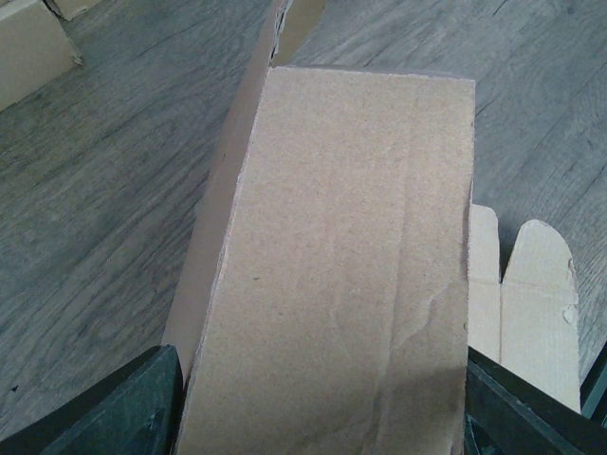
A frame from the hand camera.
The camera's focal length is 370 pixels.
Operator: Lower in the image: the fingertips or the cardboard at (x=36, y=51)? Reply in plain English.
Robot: In the image, the fingertips appear lower than the cardboard at (x=36, y=51).
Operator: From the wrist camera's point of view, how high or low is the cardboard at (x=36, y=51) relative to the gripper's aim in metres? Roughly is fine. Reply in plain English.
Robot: Around 0.08 meters up, I think.
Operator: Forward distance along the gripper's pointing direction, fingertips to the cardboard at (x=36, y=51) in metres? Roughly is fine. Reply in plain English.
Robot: 0.23 meters.
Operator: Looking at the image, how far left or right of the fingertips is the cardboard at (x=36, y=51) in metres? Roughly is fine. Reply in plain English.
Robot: Approximately 0.20 meters to the left.
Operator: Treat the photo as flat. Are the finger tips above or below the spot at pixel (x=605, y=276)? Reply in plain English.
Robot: In the photo, the finger tips are below the spot at pixel (x=605, y=276).
